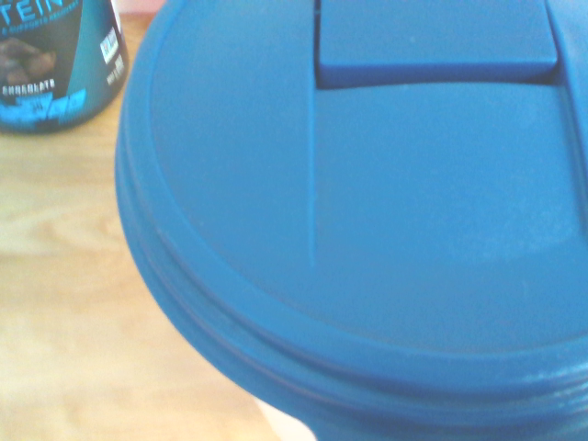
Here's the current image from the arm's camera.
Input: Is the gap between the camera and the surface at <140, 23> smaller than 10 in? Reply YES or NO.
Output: NO
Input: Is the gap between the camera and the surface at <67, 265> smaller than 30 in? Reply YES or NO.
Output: YES
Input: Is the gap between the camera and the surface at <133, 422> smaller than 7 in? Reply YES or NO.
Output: NO
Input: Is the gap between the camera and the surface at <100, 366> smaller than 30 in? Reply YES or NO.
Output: YES
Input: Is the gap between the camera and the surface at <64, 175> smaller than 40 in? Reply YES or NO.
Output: YES
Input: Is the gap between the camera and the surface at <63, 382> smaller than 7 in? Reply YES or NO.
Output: NO
